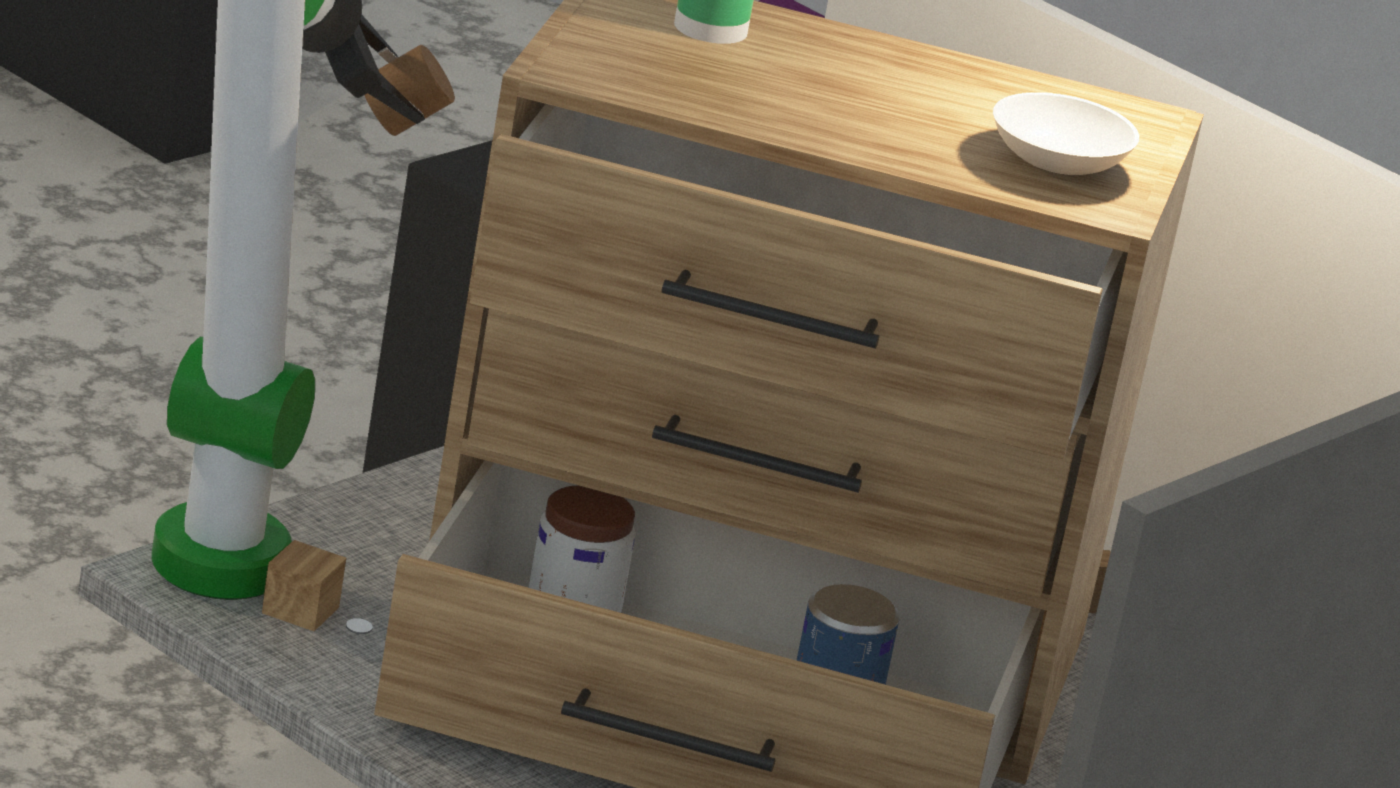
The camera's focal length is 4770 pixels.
lens-to-jar located at x=584, y=547 distance: 3.84 metres
line length the cylinder located at x=415, y=87 to the spot at x=560, y=749: 0.63 metres
the cylinder located at x=415, y=87 z distance from camera: 4.02 metres
the bowl located at x=1064, y=132 ↔ the cube located at x=304, y=585 distance: 0.71 metres
depth reading for the cube located at x=304, y=585: 3.86 metres
the bowl located at x=1064, y=132 depth estimate: 3.76 metres
